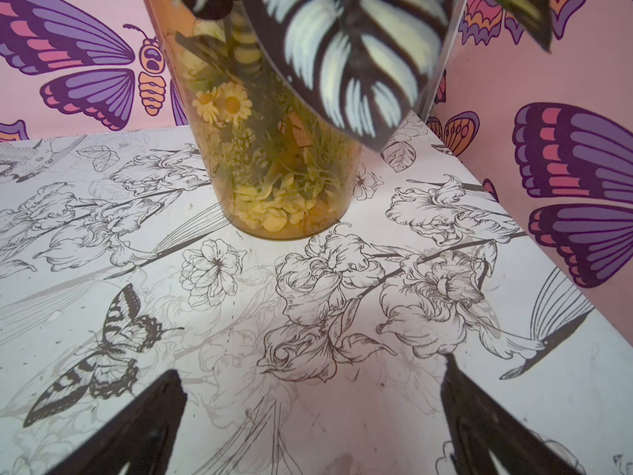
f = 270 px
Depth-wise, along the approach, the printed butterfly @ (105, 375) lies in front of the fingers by 5.3 centimetres.
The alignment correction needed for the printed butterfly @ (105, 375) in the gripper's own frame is 13.6 centimetres to the left and 6.8 centimetres down.
